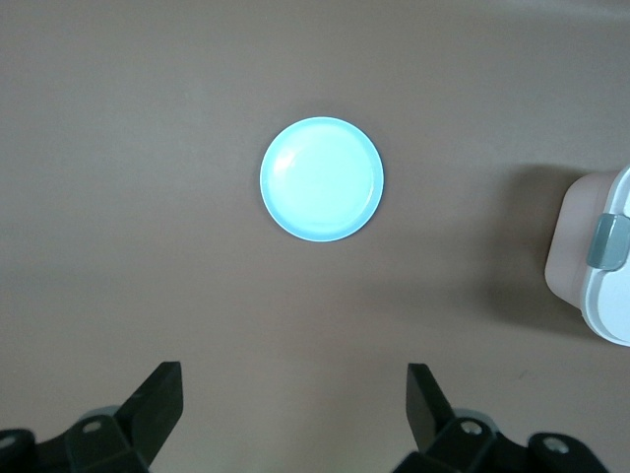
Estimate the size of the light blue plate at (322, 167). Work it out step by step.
Real size: about 18.4 cm
Edge pixels: (321, 117), (321, 240)
Size in pixels = 240 - 117 = 123 px
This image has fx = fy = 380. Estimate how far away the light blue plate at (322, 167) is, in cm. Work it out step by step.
Distance from the camera = focal length * real size / size in pixels = 380 * 18.4 / 123 = 56.8 cm
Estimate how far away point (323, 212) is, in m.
0.59
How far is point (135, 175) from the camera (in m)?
0.60
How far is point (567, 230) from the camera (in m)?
0.54
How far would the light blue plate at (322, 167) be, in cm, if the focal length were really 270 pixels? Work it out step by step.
Distance from the camera = focal length * real size / size in pixels = 270 * 18.4 / 123 = 40.4 cm
